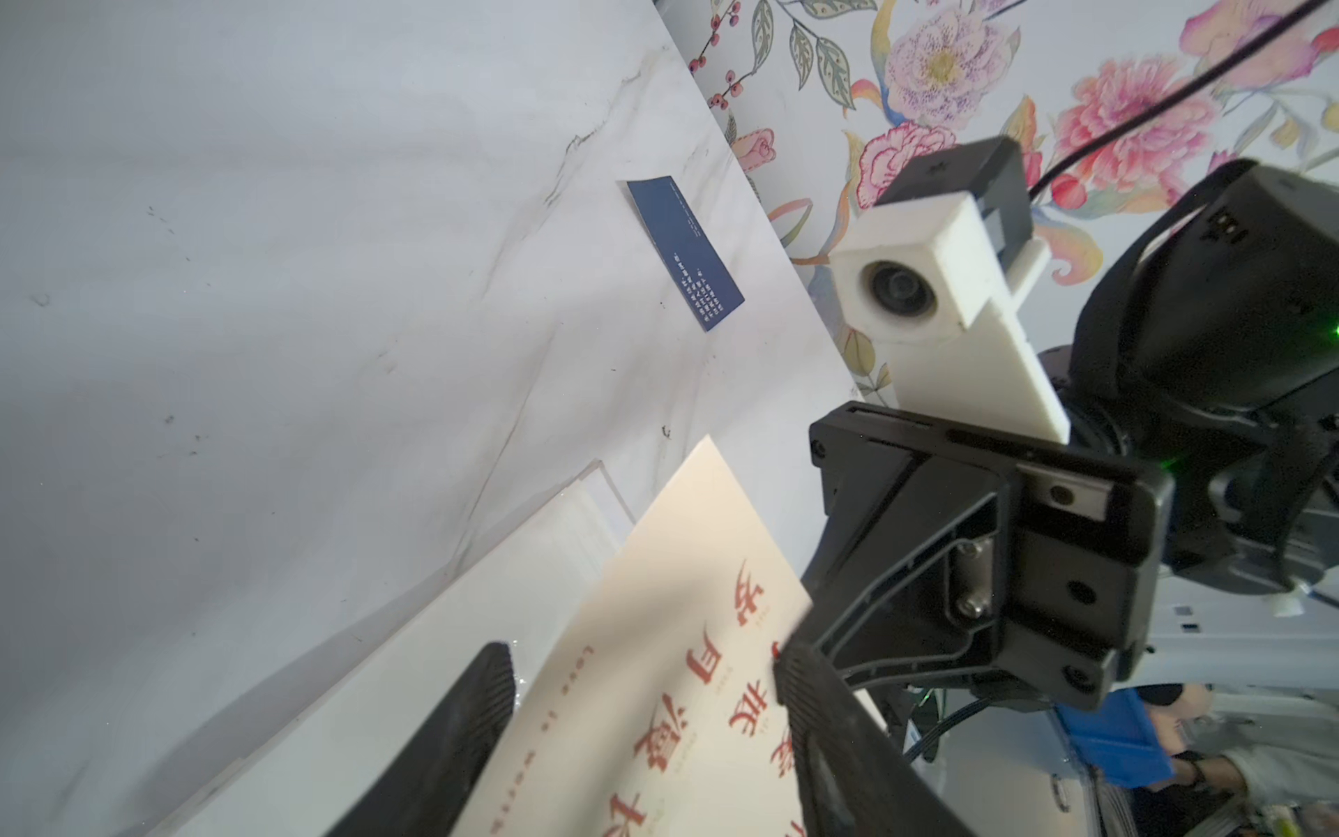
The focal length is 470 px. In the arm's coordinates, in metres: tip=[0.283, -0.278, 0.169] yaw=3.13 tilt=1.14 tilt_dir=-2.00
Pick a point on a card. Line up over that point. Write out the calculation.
Card: pixel (652, 687)
Spot straight below the gripper: (662, 673)
Gap right in the image ≈ -0.001 m
Gap up in the image ≈ -0.002 m
Image right, in the arm's axes = (cos(yaw), sin(yaw)) = (cos(3.13), sin(3.13)) = (-1.000, 0.012)
Image up, in the arm's axes = (-sin(yaw), cos(yaw)) = (-0.012, -1.000)
Move = gap right * image right + gap up * image up = -0.001 * (-1.000, 0.012) + (-0.002) * (-0.012, -1.000) = (0.001, 0.002) m
New position = tip + move = (0.283, -0.278) + (0.001, 0.002) = (0.284, -0.276) m
Length of the move = sqrt(0.001^2 + 0.002^2) = 0.002 m
Already lined up (within 0.02 m)? 0.002 < 0.02, so yes
